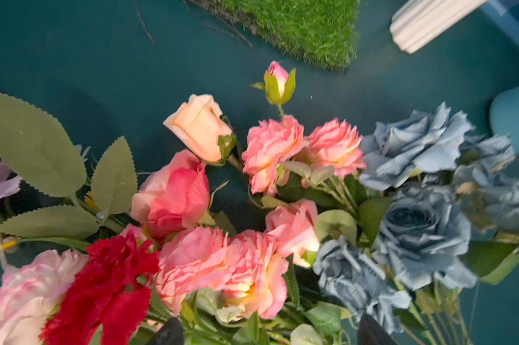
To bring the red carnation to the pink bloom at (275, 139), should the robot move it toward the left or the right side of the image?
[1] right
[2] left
1
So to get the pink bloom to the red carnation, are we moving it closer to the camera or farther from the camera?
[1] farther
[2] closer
2
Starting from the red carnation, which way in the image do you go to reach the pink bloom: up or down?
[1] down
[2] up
2
